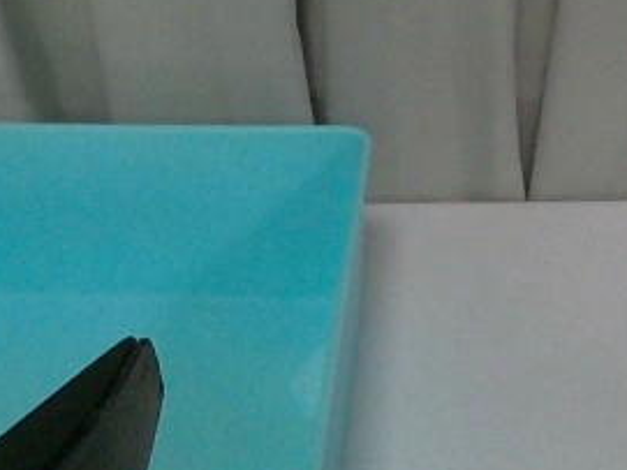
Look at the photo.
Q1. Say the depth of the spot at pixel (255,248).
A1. 0.479 meters

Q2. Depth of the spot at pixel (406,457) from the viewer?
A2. 0.415 meters

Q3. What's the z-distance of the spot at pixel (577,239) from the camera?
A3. 0.523 meters

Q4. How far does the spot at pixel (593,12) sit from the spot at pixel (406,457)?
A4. 0.243 meters

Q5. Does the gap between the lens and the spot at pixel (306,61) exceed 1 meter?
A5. no

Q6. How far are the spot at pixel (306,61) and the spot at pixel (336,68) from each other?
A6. 0.018 meters

